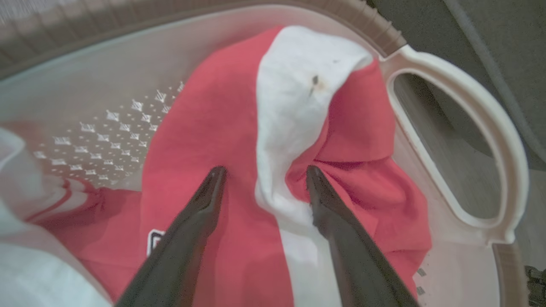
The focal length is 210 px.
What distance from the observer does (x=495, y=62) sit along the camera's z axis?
0.191 m

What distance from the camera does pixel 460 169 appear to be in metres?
0.348

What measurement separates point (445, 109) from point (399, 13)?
137 millimetres

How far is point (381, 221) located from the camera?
12.0 cm

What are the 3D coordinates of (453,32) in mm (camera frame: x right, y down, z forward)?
(189, -118, 205)

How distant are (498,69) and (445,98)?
0.069 metres

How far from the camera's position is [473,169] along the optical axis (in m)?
0.358

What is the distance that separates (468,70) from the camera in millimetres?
212

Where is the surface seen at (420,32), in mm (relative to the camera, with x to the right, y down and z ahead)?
(173, -131, 232)

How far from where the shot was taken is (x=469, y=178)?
0.354 meters

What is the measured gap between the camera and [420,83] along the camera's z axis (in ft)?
0.977

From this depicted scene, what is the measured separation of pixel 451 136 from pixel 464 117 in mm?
105

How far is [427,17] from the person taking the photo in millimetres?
216

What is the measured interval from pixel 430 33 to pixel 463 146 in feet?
0.785

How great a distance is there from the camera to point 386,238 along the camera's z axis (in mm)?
119

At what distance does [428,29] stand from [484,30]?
52 millimetres

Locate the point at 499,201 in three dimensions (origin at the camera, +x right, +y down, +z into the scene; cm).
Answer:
(43.4, 10.6, 36.8)
